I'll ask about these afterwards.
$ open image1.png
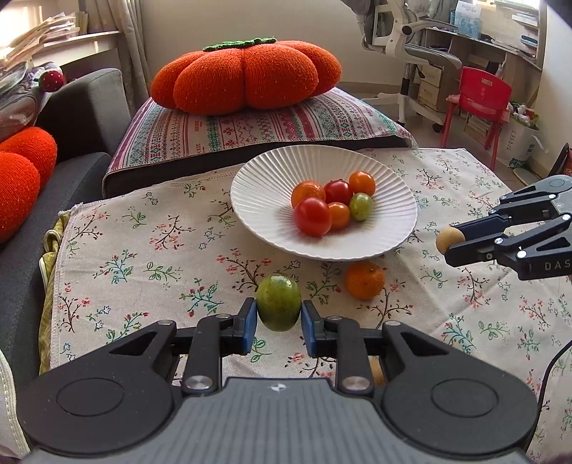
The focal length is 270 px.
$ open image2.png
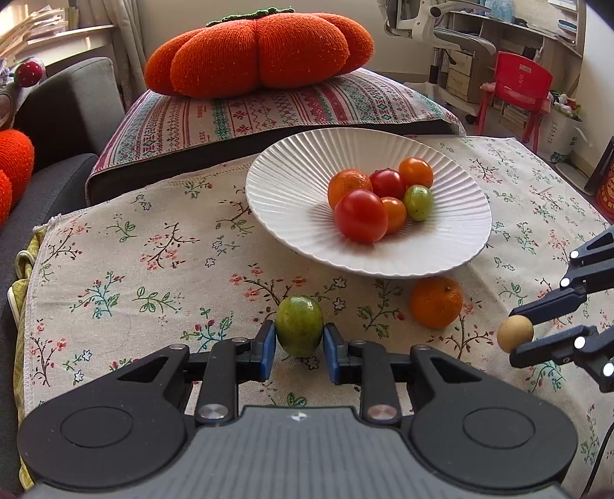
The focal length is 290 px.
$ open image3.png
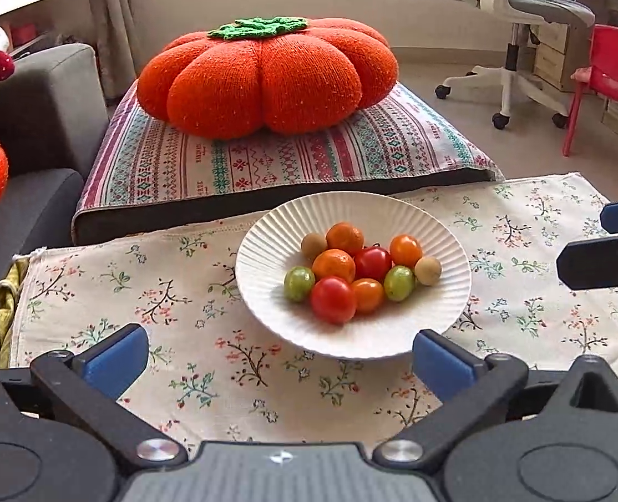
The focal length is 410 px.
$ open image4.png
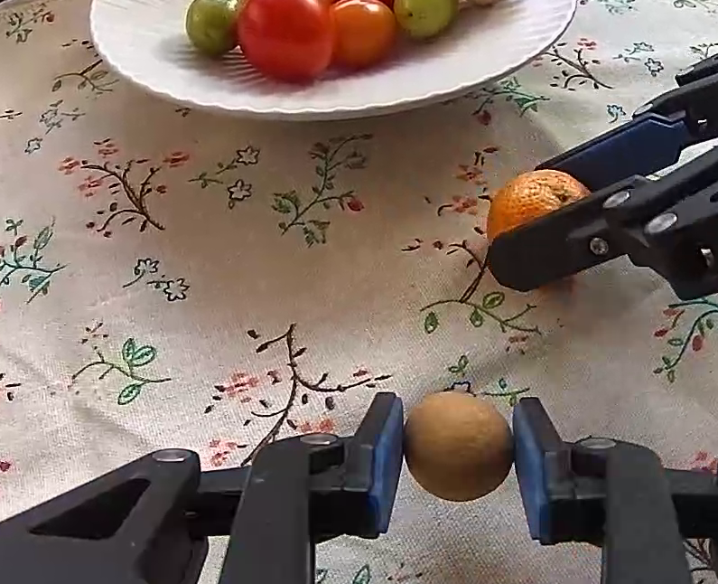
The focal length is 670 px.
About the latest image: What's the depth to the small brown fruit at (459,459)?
14.0 centimetres
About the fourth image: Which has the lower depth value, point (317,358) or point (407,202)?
point (317,358)
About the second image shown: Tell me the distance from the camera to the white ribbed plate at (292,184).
25.0 centimetres
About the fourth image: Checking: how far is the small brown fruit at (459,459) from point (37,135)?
23.8 centimetres
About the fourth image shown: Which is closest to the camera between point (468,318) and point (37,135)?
point (468,318)
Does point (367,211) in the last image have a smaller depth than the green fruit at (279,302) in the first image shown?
no
